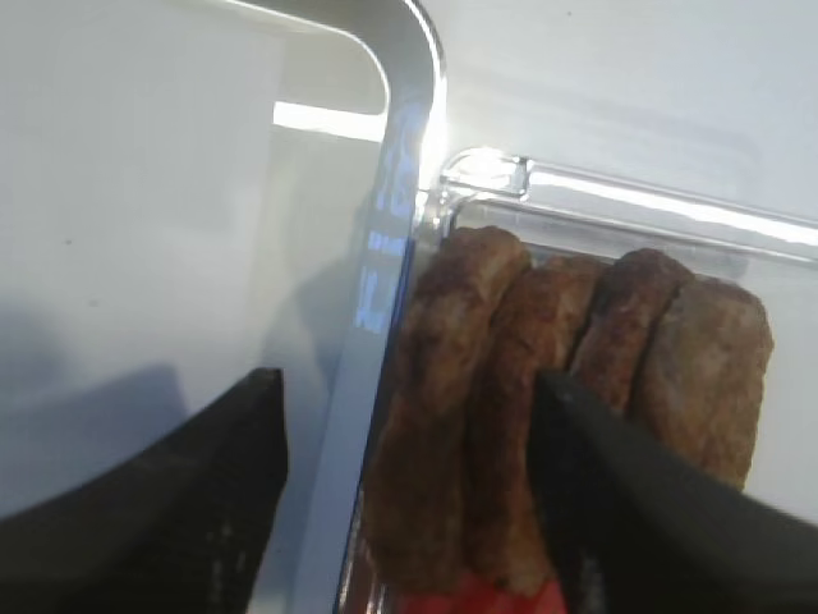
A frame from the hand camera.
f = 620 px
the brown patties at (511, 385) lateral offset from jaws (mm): right: 22
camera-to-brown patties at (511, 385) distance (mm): 137
